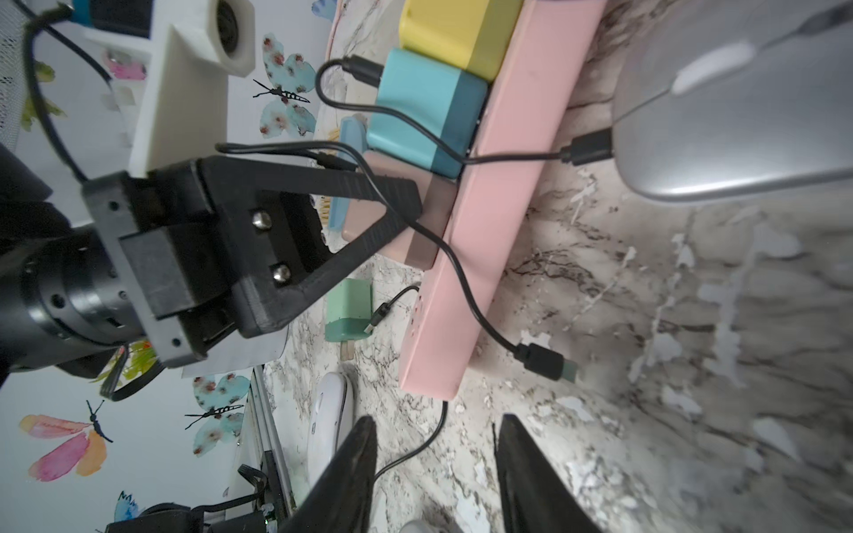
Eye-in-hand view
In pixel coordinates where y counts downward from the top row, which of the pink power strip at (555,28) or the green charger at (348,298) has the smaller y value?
The pink power strip.
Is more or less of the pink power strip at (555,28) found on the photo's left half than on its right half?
Less.
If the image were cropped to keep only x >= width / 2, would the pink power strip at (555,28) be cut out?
No.
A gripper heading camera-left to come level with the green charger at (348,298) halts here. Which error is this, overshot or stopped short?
Stopped short.
